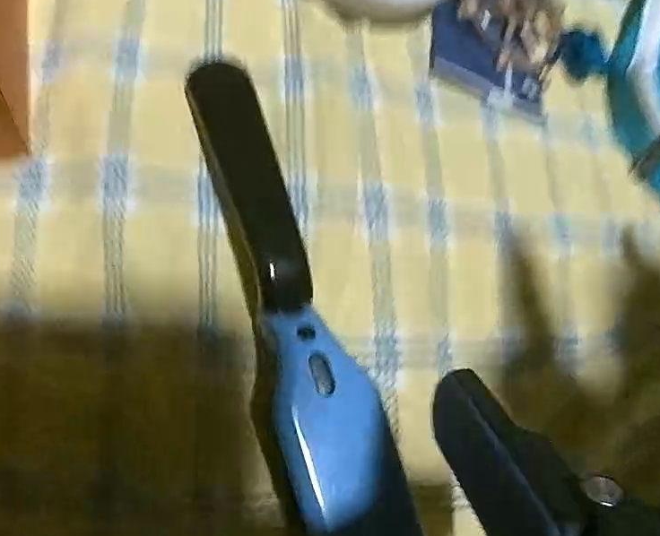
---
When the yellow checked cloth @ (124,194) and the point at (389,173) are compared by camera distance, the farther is the point at (389,173).
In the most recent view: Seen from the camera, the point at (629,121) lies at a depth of 22.6 cm.
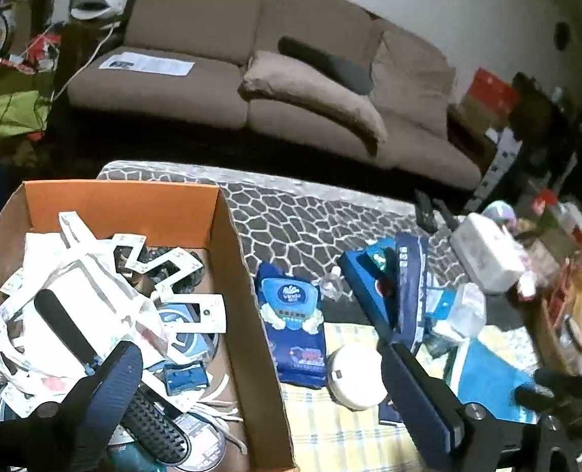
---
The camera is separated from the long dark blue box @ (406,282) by 39.3 cm.
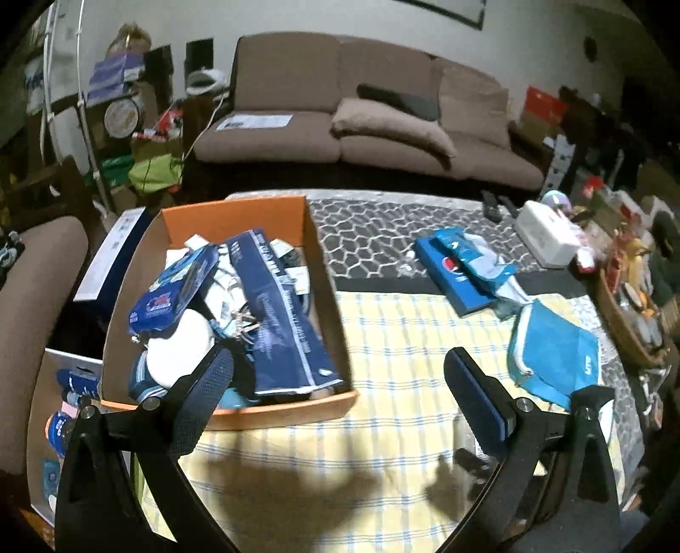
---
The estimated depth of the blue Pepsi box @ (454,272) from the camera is 40.2 cm.
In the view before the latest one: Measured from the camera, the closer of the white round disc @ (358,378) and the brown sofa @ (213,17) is the white round disc.
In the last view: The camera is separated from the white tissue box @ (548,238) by 46.5 cm.
